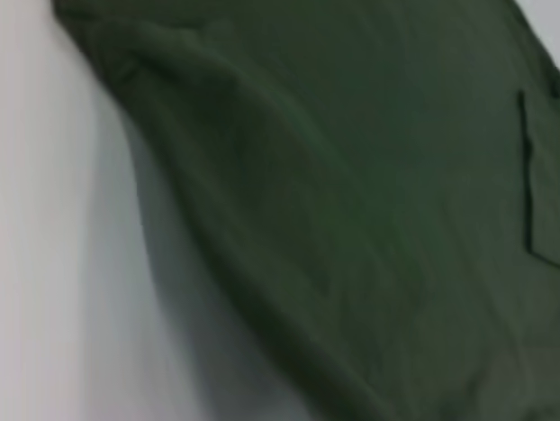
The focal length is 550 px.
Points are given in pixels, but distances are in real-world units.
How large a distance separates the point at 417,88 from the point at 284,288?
0.716ft

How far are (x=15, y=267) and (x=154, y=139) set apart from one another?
0.08 meters

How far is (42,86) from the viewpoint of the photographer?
21.6 centimetres

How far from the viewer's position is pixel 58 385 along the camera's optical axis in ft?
0.58

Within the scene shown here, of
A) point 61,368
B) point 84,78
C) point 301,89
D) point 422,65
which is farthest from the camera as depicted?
point 422,65

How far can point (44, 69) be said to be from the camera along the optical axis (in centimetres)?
22.0

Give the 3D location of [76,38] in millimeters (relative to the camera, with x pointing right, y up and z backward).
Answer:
(-86, 73, -235)

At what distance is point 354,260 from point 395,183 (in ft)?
0.24

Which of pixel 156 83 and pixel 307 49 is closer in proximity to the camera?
pixel 156 83

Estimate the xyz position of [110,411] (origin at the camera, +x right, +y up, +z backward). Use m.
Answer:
(-0.056, -0.067, -0.183)

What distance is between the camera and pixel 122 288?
0.666 ft

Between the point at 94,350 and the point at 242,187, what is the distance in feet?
0.33

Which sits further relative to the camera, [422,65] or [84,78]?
[422,65]

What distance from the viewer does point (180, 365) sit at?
20.5 cm

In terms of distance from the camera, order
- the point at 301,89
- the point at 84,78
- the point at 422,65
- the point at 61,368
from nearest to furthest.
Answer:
the point at 61,368 < the point at 84,78 < the point at 301,89 < the point at 422,65

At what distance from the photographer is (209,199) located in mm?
239

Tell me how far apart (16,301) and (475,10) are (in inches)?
18.56

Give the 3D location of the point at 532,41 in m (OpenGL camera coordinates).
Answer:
(0.254, 0.170, -0.560)

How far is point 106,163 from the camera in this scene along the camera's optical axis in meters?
0.22

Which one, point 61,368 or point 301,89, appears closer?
point 61,368

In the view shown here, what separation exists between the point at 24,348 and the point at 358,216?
0.18 meters

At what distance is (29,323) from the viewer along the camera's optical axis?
179mm

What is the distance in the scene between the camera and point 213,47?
10.73 inches
